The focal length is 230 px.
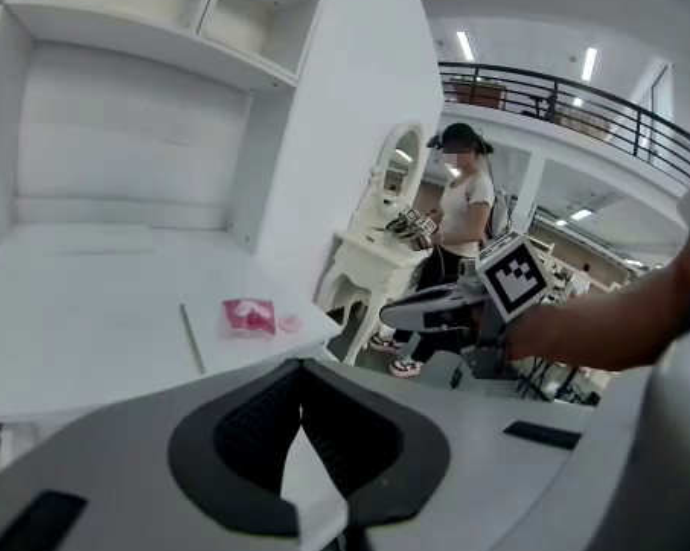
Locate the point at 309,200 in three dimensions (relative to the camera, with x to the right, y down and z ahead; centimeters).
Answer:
(-16.4, -36.8, 107.4)

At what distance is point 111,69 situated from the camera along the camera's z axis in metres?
0.254

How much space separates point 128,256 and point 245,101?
0.622 meters

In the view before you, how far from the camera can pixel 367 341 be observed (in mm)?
1775

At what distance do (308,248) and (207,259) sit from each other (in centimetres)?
74.0

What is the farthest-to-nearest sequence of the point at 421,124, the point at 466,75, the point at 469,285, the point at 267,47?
the point at 466,75, the point at 421,124, the point at 267,47, the point at 469,285

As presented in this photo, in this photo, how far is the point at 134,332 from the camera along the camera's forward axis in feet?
0.837

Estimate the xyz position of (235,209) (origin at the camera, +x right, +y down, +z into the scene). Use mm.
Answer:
(-382, -232, 724)

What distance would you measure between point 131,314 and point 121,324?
31 millimetres

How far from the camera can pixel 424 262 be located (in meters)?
1.497

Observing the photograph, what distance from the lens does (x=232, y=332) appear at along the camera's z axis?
0.359m

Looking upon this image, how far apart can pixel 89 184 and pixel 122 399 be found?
62.5 cm

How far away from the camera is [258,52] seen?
51.8cm

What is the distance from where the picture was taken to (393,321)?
294 mm

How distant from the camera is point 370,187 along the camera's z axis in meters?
1.400

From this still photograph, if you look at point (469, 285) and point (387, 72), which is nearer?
point (469, 285)

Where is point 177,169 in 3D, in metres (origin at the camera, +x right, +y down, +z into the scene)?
(-0.513, -0.326, 0.546)

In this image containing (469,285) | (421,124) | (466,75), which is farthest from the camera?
(466,75)

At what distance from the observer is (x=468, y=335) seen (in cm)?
25.9

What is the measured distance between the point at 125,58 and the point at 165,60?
0.375 ft

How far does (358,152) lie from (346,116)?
0.233m

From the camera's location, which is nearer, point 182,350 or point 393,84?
point 182,350

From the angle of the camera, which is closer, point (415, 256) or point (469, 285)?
point (469, 285)
